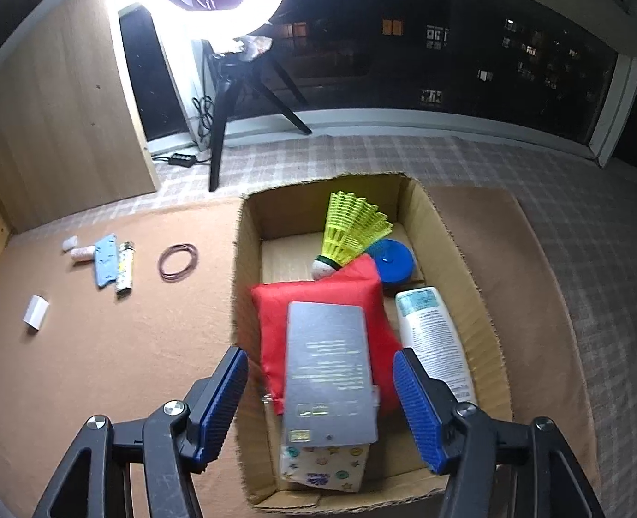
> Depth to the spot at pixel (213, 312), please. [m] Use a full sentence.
The camera is separated from the spot at pixel (213, 312) by 0.260m.
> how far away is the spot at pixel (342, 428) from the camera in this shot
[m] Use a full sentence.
In this image, the depth of the spot at pixel (342, 428) is roughly 0.136m.
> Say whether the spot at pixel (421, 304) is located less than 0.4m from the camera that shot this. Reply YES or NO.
YES.
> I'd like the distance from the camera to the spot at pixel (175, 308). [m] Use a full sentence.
The spot at pixel (175, 308) sits 0.266m from the camera.
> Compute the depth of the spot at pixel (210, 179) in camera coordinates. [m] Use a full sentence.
The spot at pixel (210, 179) appears at a camera distance of 0.375m.
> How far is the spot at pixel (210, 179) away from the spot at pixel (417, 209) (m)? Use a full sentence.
From the spot at pixel (210, 179) to the spot at pixel (417, 209) it is 0.280m.
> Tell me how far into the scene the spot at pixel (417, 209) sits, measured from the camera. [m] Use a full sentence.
From the lens, the spot at pixel (417, 209) is about 0.260m away.
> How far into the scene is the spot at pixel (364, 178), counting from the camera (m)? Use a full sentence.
The spot at pixel (364, 178) appears at a camera distance of 0.263m.
